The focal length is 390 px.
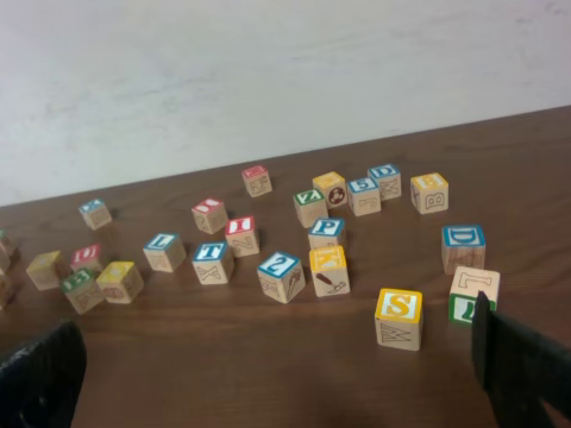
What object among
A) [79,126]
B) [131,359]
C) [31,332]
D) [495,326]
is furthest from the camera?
[79,126]

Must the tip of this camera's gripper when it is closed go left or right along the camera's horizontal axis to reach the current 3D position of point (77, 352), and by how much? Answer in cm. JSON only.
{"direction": "left", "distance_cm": 4.6}

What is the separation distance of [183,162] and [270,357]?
1.387 feet

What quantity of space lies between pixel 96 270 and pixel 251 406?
0.818ft

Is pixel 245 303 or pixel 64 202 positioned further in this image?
pixel 64 202

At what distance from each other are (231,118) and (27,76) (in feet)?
1.03

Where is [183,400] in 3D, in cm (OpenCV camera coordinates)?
(-7.4, 13.6, 27.9)

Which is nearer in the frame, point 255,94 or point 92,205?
point 92,205

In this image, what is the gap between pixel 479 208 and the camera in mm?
401

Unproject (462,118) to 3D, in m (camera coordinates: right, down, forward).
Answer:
(0.265, -0.144, 0.586)

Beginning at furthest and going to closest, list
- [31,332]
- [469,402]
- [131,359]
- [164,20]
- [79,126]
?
[79,126]
[164,20]
[31,332]
[131,359]
[469,402]

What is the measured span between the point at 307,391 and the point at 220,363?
0.07 m

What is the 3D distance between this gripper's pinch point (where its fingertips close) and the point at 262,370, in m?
0.21

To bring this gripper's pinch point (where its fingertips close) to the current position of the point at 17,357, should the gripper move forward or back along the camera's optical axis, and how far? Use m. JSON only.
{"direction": "back", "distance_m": 0.024}

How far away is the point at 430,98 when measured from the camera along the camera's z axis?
22.48 inches

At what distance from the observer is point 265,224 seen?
458mm

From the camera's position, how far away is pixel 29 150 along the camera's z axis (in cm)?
63.3

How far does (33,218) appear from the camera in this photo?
0.62m

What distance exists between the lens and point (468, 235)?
32.1cm

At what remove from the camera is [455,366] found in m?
0.26

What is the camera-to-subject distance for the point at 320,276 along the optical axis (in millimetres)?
328

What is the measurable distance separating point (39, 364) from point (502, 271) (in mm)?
338

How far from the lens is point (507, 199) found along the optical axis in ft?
1.33

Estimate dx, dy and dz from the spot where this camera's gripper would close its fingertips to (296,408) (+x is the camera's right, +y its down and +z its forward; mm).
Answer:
(11, 95, 163)

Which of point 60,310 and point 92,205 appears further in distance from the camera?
point 92,205

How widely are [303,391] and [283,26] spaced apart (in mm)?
459

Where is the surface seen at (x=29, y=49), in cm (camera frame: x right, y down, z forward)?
(-37.6, -24.2, 54.8)
